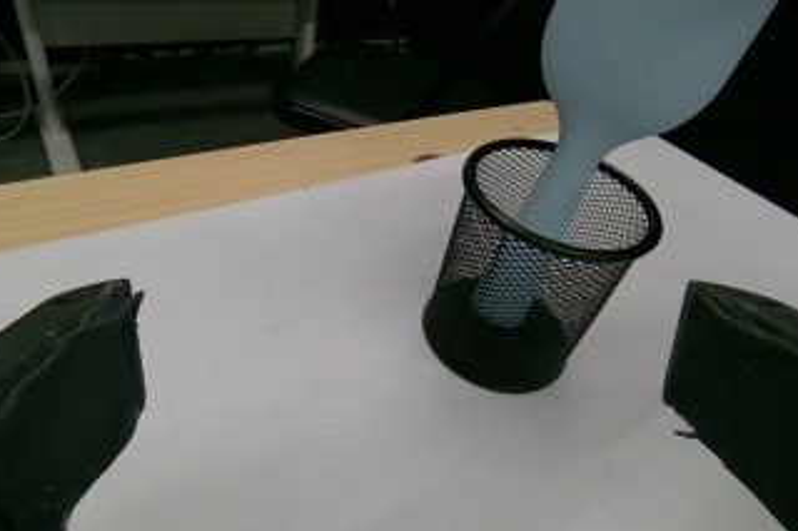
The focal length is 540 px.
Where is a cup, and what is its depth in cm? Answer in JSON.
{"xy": [524, 285], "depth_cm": 23.2}
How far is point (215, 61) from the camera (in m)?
2.003
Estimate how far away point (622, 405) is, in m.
0.289
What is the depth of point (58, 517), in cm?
6.8
